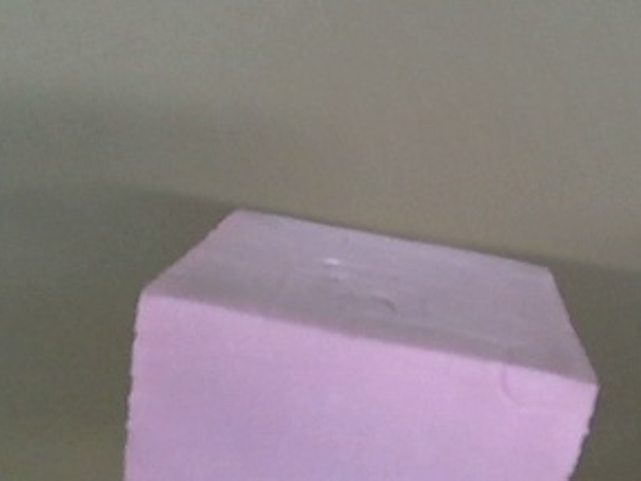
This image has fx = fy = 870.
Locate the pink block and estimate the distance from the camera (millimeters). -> (363, 410), 121 millimeters
